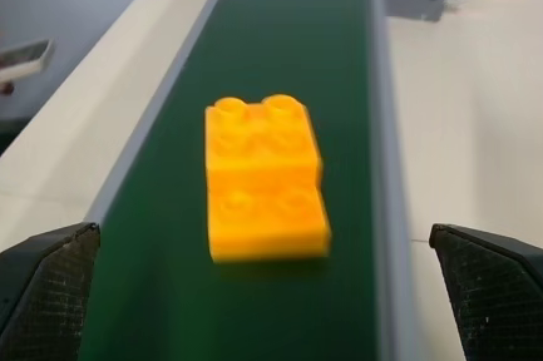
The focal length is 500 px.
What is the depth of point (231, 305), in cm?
12.3
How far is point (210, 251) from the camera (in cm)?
13.7
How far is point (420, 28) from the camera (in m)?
0.393
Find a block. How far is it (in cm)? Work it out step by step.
Location: (261, 143)
Endpoints: (206, 146), (313, 139)
Apparent size = sqrt((313 - 206)^2 + (146 - 139)^2) = 107 px
True size ≈ 3.0 cm
Depth = focal length * true size / apparent size = 500 * 3.0 / 107 = 14.0 cm
